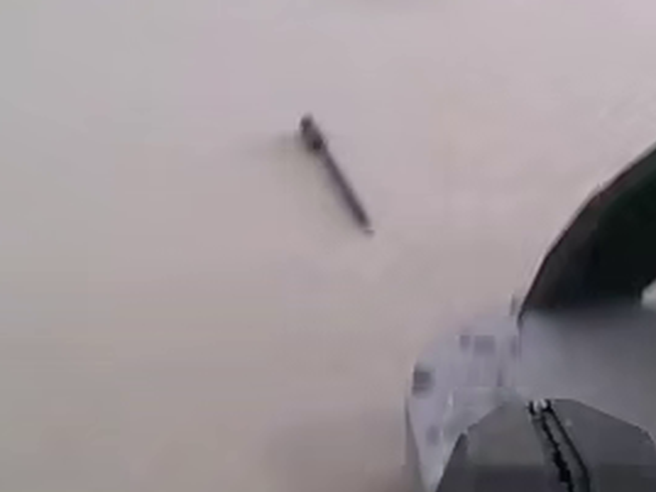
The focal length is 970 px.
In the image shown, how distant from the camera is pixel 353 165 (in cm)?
31.5

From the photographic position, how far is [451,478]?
75 mm

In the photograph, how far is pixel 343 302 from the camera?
0.24 metres

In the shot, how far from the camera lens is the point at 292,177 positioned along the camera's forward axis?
30.7 cm

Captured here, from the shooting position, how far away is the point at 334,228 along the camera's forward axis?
27.6 centimetres

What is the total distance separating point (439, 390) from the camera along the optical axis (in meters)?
0.17

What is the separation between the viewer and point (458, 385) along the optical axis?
0.545 ft

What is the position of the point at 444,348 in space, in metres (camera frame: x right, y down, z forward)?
(0.021, 0.019, 0.176)

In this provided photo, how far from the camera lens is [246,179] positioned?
12.07 inches

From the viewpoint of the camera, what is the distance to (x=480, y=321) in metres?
0.18
